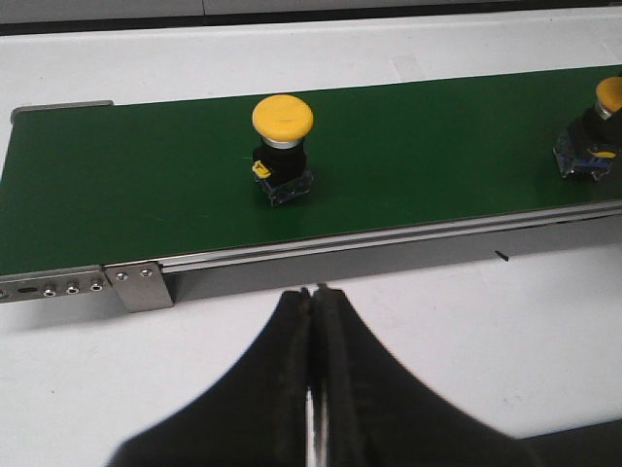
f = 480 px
Input: Compute the depth of the spot at pixel column 96, row 31 in camera coordinates. Measure in m. A rough figure will do.
Output: 0.55
Input: The spot at pixel column 468, row 386 and the spot at pixel column 452, row 40: which of them is farther from the lens?
Output: spot at pixel column 452, row 40
Input: Is the spot at pixel column 538, row 61 nearer to the camera than the spot at pixel column 420, row 143, or the other way round?
Output: spot at pixel column 420, row 143
